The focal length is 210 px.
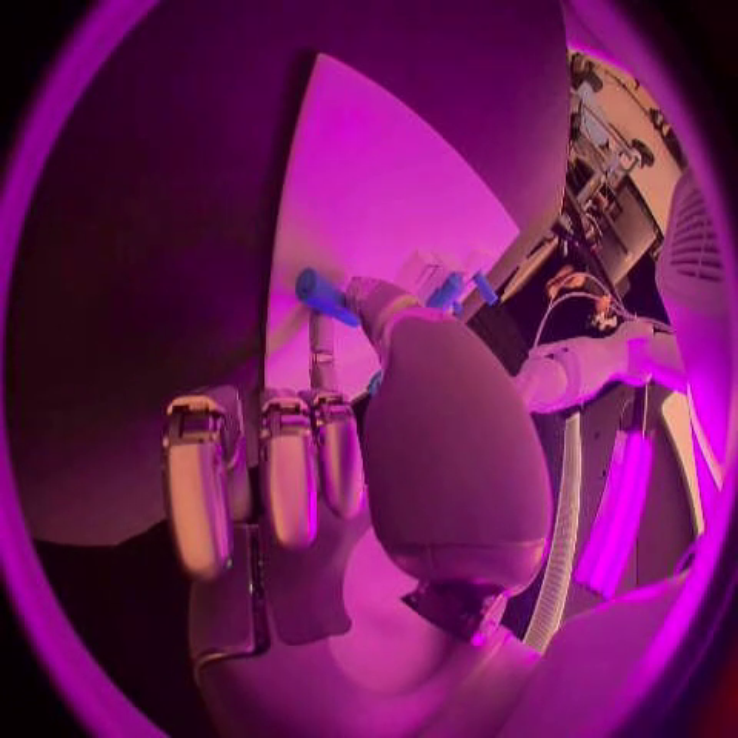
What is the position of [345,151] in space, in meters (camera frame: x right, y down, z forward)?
(-0.008, -0.071, 0.067)

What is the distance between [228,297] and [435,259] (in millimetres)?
158

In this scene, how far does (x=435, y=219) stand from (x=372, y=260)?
57mm

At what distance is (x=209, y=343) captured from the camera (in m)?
0.100

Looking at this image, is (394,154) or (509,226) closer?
(394,154)

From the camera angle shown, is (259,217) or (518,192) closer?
(259,217)

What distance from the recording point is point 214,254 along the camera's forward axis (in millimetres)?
69

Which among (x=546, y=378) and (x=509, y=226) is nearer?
(x=509, y=226)

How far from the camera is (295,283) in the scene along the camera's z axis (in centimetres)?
10.7

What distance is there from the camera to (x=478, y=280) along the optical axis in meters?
0.264

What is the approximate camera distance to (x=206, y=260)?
0.068 meters

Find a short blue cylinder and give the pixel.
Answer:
(325, 294)

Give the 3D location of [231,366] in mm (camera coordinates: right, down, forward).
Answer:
(-92, 0, 126)

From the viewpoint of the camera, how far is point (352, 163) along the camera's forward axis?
73mm

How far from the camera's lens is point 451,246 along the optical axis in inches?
7.01

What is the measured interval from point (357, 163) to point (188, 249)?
7.6 centimetres

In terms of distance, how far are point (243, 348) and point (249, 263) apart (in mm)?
54

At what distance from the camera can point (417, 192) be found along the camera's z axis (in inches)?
4.17
